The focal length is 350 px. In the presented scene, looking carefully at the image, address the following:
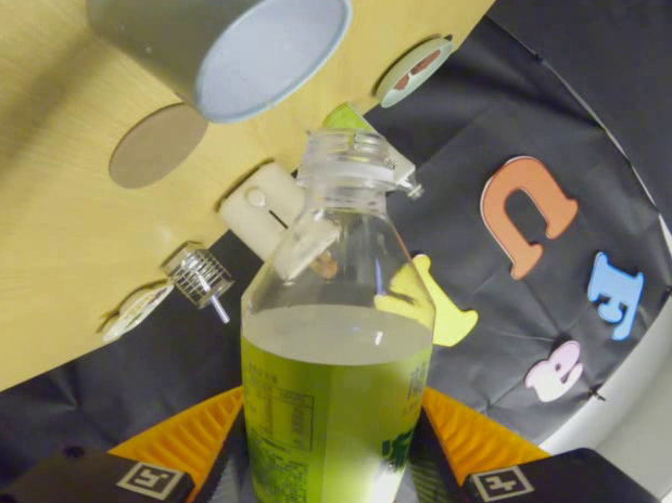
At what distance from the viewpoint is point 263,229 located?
496mm

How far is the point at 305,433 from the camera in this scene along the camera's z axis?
3.17 inches

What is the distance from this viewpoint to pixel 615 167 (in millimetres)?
842

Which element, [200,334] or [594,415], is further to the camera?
[594,415]

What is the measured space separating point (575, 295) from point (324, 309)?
1.14 metres

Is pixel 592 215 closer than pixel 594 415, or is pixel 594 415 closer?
pixel 592 215

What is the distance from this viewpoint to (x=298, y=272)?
94 millimetres

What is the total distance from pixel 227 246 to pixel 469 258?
0.59 m

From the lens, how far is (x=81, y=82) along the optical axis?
0.466 ft

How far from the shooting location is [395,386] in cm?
8.5

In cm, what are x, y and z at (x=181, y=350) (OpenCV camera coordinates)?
(-38.6, 28.7, 78.5)

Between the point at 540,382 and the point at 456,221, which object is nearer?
the point at 456,221

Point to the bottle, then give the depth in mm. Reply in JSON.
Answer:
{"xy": [332, 370], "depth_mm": 81}

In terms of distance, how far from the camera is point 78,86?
14.2cm

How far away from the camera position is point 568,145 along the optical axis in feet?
2.67

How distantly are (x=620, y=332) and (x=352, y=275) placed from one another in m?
1.42

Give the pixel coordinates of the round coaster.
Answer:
(157,144)

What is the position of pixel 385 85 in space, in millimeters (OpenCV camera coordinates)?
(87, -331, 538)

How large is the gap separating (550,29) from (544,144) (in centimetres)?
41.5

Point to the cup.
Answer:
(225, 12)
